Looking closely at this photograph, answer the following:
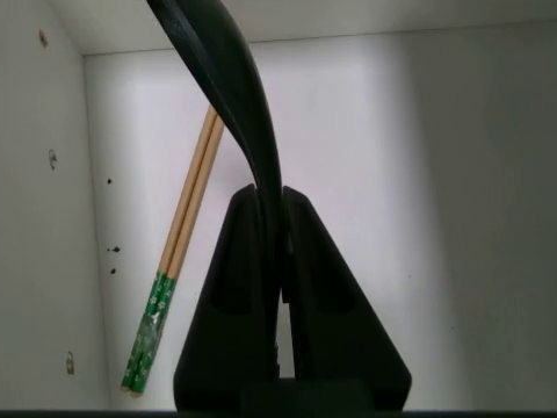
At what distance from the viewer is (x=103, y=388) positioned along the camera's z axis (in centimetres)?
20.6

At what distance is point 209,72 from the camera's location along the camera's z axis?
0.294 ft

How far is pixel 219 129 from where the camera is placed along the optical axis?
0.248m

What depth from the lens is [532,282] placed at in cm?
26.8

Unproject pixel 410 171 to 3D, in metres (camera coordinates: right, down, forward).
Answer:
(0.089, -0.026, 0.268)

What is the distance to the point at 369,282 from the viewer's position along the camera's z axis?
0.253 m

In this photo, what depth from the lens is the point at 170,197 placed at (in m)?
0.241

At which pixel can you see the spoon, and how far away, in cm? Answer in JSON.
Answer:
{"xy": [222, 70], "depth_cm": 9.0}

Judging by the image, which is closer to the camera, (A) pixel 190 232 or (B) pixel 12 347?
(B) pixel 12 347

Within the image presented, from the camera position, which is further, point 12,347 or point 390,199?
point 390,199

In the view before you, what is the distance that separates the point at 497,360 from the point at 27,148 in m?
0.297

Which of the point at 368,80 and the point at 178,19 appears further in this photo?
the point at 368,80

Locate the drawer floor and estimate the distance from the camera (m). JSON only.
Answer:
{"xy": [455, 175], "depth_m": 0.271}

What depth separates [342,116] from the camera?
10.46 inches

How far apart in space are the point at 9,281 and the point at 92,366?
0.301 feet

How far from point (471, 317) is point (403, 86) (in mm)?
163

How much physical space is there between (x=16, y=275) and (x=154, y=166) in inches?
4.90

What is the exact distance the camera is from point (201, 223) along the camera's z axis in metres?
0.242

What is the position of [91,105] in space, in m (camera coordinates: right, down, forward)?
(-0.124, -0.069, 0.238)
